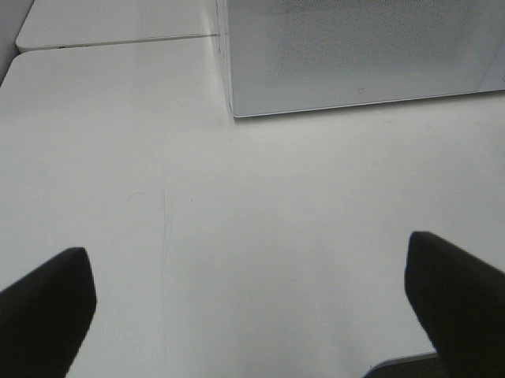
Find the offset of the microwave located at column 295, row 55 from the fingertip point, expressed in the gripper frame. (in centimetres) -> right: 5.7 cm, then up: 3.8 cm, then forward: 37.3 cm
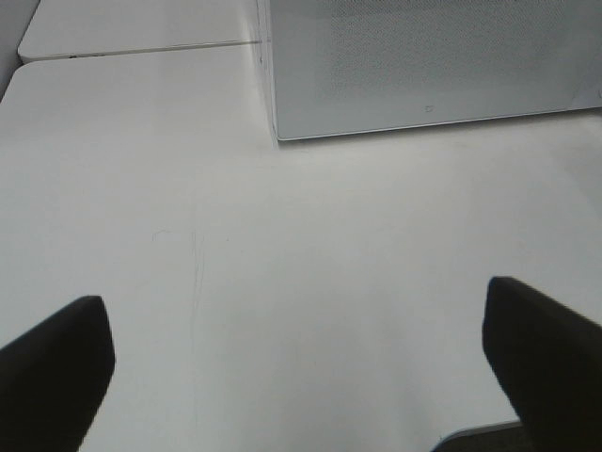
Find the offset of the microwave located at column 350, row 66 from the fingertip point, expressed in the gripper frame. (in centimetres) -> right: 5.5 cm, then up: 3.8 cm, then forward: 37.2 cm
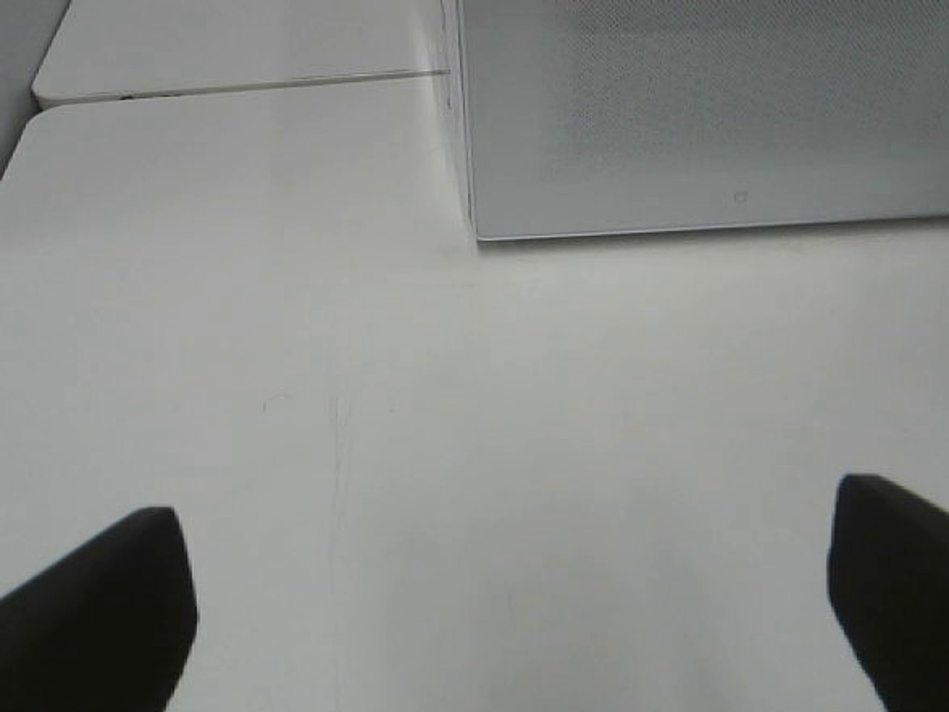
Find the offset of the microwave located at column 604, row 117 from the fingertip point, expressed in the gripper frame. (in centimetres) -> right: 5.8 cm, then up: 3.6 cm, then forward: 37.5 cm
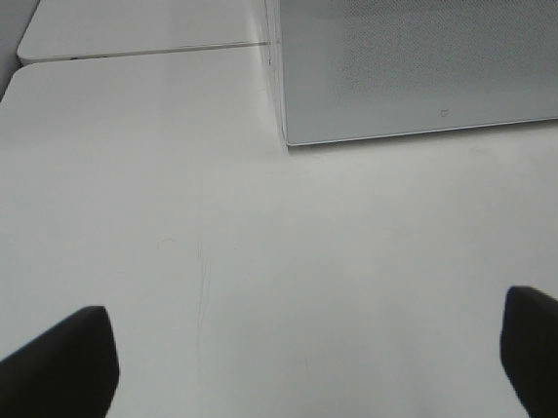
Find the offset of the microwave located at column 363, row 68 from the fingertip point, expressed in the gripper frame. (in centimetres) -> right: 5.6 cm, then up: 3.8 cm, then forward: 37.6 cm
